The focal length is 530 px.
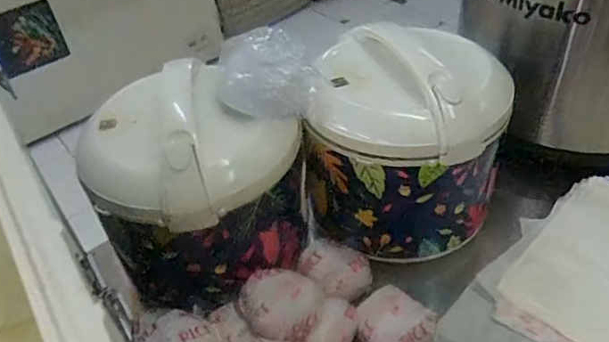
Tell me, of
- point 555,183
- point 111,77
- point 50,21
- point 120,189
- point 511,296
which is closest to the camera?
point 120,189

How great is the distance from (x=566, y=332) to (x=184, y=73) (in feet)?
1.764

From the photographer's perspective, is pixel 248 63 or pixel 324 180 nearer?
pixel 248 63

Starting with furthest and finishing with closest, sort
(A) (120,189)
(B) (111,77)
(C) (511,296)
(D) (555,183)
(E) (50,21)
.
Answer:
(B) (111,77), (E) (50,21), (D) (555,183), (C) (511,296), (A) (120,189)

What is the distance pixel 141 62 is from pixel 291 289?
6.709 ft

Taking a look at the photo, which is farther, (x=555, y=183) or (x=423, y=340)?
(x=555, y=183)

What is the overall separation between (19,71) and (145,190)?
69.54 inches

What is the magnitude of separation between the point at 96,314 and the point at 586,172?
0.735 meters

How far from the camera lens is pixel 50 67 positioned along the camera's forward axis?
6.764 feet

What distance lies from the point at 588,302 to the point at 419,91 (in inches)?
12.95

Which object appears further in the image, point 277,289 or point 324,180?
point 324,180

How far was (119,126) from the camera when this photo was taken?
57.7 cm

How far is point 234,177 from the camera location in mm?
591

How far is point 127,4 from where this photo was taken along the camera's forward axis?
222.7cm

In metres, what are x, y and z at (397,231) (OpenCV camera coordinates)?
(0.111, 0.072, 0.626)

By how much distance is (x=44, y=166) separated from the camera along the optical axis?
206.7cm

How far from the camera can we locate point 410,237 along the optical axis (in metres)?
0.630

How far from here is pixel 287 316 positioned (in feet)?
1.787

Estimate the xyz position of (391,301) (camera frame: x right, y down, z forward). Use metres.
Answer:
(0.100, 0.149, 0.597)

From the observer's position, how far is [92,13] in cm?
217.6

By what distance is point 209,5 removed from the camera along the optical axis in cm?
234.7

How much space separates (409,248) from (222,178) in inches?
9.57

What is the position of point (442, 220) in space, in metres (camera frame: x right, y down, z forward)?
(0.164, 0.059, 0.622)
